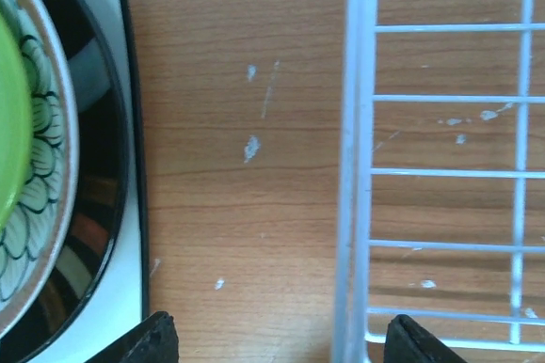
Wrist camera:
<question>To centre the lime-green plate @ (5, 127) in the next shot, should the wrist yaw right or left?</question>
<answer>left</answer>
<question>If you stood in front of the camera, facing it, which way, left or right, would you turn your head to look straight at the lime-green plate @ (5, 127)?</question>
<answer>right</answer>
